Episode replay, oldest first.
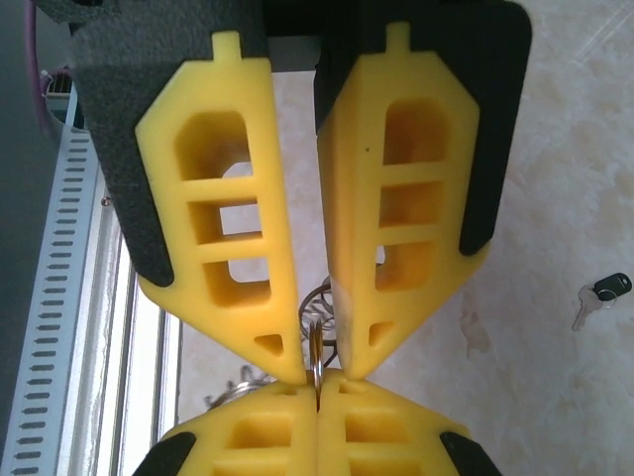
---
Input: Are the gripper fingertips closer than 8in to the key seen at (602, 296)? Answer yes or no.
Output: No
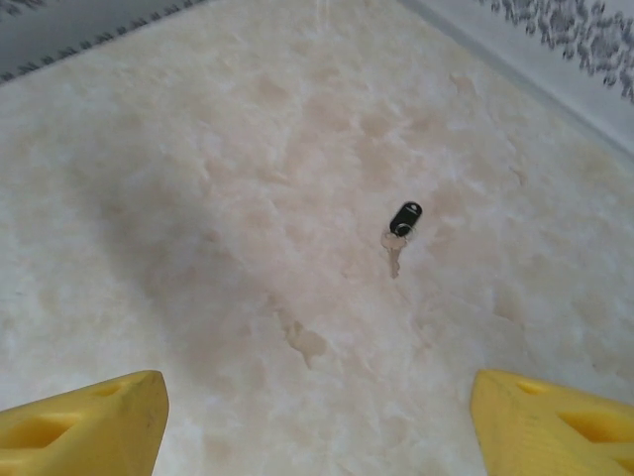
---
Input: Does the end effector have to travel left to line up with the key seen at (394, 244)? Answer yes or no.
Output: No
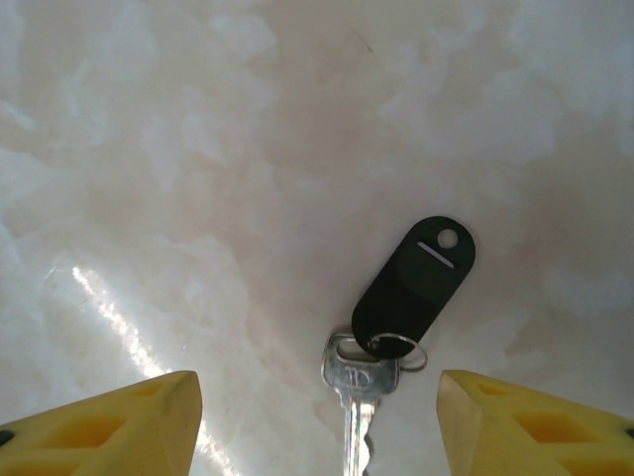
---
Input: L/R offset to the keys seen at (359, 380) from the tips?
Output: 0.5in to the right
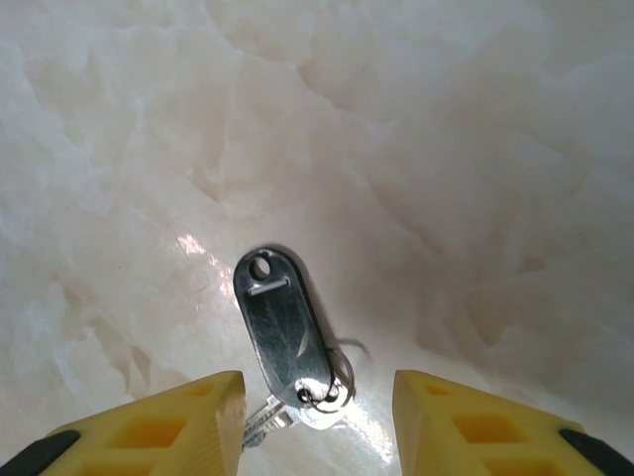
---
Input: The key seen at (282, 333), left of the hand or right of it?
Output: Left
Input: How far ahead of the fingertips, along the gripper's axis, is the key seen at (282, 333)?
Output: 1.0in
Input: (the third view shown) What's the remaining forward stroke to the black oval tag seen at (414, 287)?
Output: 1.3in
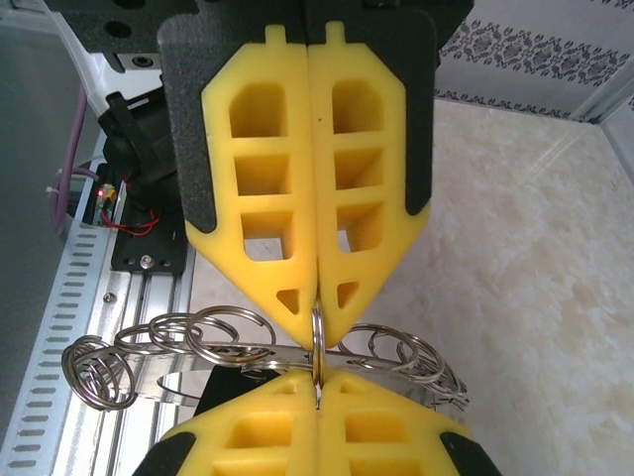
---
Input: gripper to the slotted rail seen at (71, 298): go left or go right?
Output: Left
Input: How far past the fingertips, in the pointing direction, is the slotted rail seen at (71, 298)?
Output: 9.6in
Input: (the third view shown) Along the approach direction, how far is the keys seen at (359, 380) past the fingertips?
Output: 1.0in
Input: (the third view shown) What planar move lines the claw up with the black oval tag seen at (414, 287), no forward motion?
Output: 1.2in to the right; 0.3in up
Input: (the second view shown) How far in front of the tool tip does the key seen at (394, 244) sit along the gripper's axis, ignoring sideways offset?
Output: 11.7in
